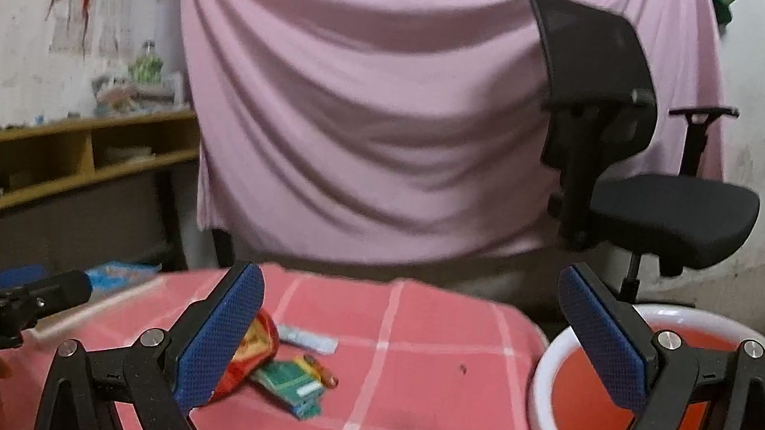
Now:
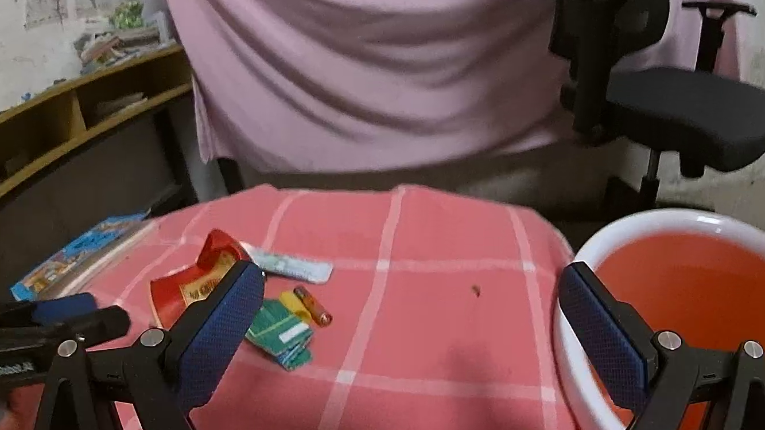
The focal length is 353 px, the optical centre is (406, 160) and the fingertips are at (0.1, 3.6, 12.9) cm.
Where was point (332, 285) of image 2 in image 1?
[338, 356]
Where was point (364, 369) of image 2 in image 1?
[366, 423]
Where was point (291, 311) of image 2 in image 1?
[306, 371]
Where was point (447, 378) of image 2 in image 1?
out of view
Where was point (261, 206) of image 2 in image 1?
[272, 282]
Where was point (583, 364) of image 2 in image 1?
[553, 427]
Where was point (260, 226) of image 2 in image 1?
[272, 300]
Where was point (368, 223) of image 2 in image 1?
[369, 308]
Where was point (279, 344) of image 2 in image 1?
[296, 396]
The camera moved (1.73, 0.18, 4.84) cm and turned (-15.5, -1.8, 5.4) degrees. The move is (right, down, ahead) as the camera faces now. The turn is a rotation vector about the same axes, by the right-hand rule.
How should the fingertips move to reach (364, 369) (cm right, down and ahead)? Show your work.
In image 1: (366, 423)
Lens distortion: too large to triangulate
Depth by eye ~ 16.2 cm
Right of the camera ~ -2.2 cm
Down from the camera ~ 11.1 cm
From the fingertips = (right, down, depth) - fingertips = (-2.2, 11.1, 16.2) - (0.1, 3.6, 12.9) = (-2.3, 7.5, 3.3) cm
Between the fingers? no
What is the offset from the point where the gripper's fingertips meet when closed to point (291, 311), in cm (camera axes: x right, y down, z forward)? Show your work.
In image 1: (306, 371)
Lens distortion: large, but it has little effect on this depth
Without the rotation = (306, 371) rotated by (15.5, 1.8, -5.4) degrees = (342, 263)
Disparity in x = 342 - 291 = 51 px
Pixels from centre = 342 - 406 = -64 px
Depth = (focal length * move right - pixels from centre * move ahead) / disparity = (353 * 1.73 - (-64) * 4.84) / 51 = (610.69 - (-309.76)) / 51 = 920.45 / 51 = 18.0 cm
Right of the camera ~ -6.6 cm
Down from the camera ~ 8.6 cm
From the fingertips = (right, down, depth) - fingertips = (-6.6, 8.6, 18.0) - (0.1, 3.6, 12.9) = (-6.7, 5.0, 5.1) cm
Between the fingers? no
